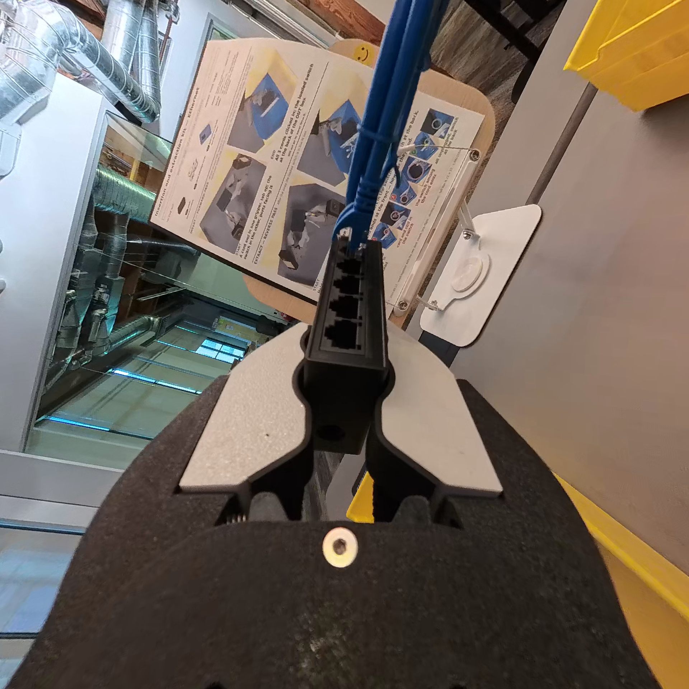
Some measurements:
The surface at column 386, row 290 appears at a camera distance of 0.382 metres.
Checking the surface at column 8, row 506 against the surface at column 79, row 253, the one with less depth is the surface at column 8, row 506.
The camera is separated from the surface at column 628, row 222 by 0.297 metres.
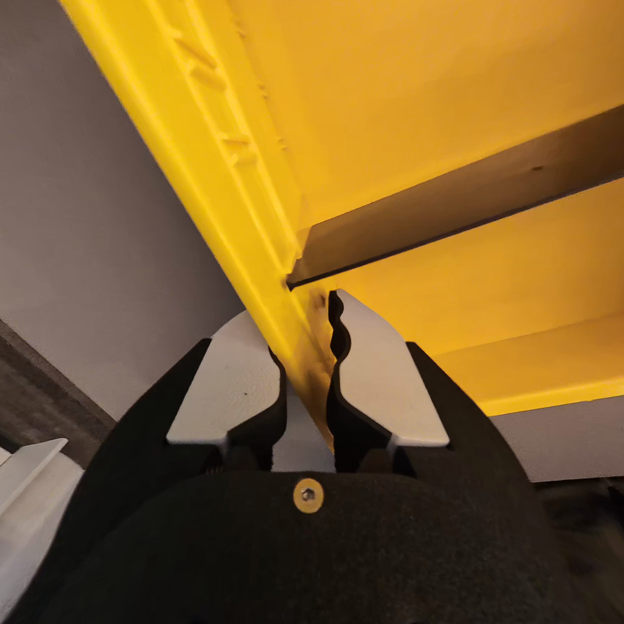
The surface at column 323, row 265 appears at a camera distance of 0.103 metres.
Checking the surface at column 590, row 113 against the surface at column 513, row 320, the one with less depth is the surface at column 590, row 113.
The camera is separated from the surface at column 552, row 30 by 0.115 metres.
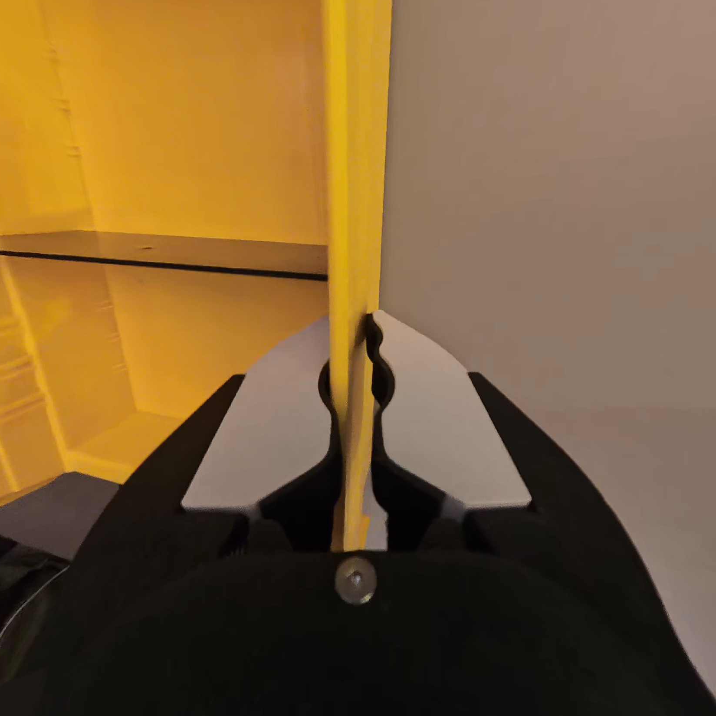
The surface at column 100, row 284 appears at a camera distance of 0.210 metres.
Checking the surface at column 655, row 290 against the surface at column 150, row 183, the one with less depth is the surface at column 655, row 290.
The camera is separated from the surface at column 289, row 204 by 0.172 metres.
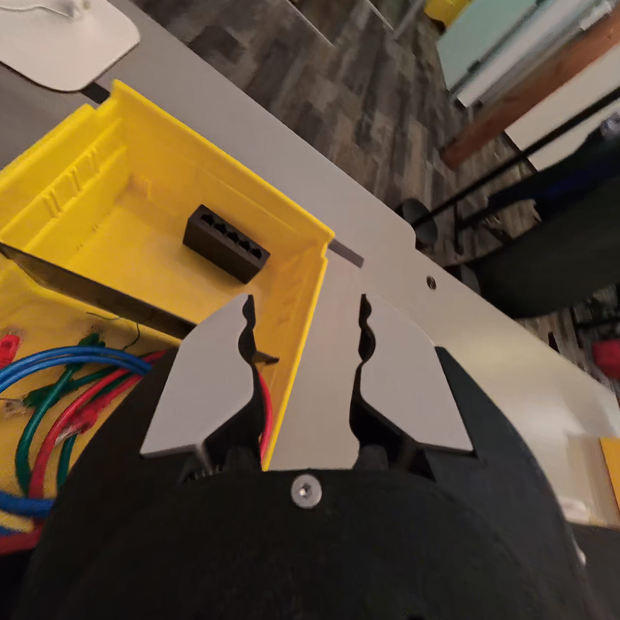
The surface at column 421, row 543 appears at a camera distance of 0.043 metres.
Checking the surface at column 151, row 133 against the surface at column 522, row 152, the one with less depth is the surface at column 151, row 133.
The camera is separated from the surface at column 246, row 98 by 0.405 metres.
